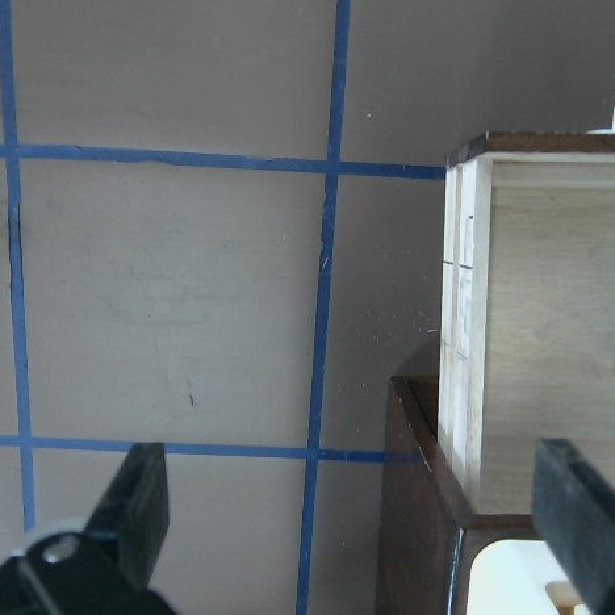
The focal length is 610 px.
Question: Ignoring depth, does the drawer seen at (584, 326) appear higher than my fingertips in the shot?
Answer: yes

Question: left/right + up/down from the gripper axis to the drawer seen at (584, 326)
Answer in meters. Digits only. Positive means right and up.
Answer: (+0.150, -0.021)

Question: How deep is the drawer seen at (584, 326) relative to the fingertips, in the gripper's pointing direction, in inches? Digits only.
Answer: 8.3

